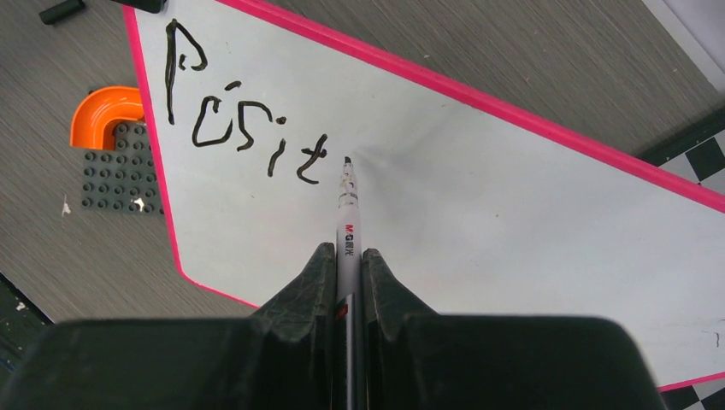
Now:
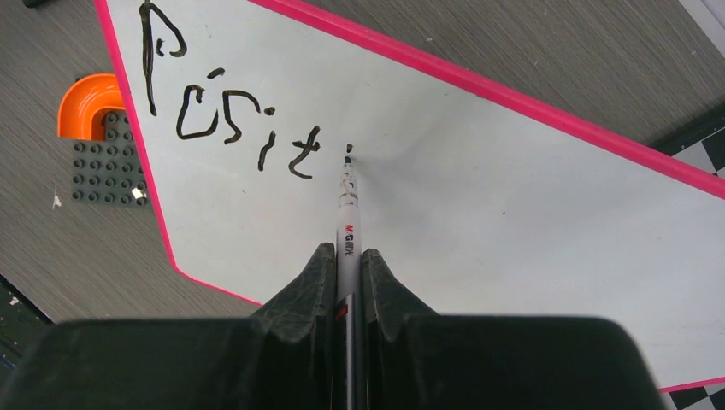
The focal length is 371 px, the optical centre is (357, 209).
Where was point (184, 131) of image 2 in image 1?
[199, 139]
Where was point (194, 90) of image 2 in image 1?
[211, 100]
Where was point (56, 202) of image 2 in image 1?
[66, 210]
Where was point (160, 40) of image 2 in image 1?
[183, 55]
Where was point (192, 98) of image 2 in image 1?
[209, 108]
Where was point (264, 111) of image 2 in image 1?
[276, 120]
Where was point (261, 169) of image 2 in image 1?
[270, 175]
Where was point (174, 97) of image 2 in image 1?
[192, 108]
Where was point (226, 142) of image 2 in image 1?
[238, 149]
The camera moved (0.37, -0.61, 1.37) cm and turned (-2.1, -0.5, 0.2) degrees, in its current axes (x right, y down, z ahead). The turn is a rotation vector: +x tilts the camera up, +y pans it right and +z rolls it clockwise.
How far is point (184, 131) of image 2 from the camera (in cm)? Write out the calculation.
Same point in image 1: (199, 139)
Lens distortion: small
Without the rotation = (199, 139) rotated by (2.1, 0.5, -0.2) degrees = (201, 126)
Disparity in x = 201 − 184 = 17 px
Pixels from centre = 201 − 357 = -156 px
Depth = (focal length × move right − pixels from centre × move ahead) ÷ disparity = (371 × 0.37 − (-156) × 1.37) ÷ 17 = (137.27 − (-213.72)) ÷ 17 = 350.99 ÷ 17 = 20.6 cm
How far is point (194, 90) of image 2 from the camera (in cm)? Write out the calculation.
Same point in image 1: (211, 100)
Lens distortion: small
Without the rotation = (211, 100) rotated by (2.1, 0.5, -0.2) degrees = (213, 86)
Disparity in x = 213 − 194 = 19 px
Pixels from centre = 213 − 357 = -144 px
Depth = (focal length × move right − pixels from centre × move ahead) ÷ disparity = (371 × 0.37 − (-144) × 1.37) ÷ 19 = (137.27 − (-197.28)) ÷ 19 = 334.55 ÷ 19 = 17.6 cm
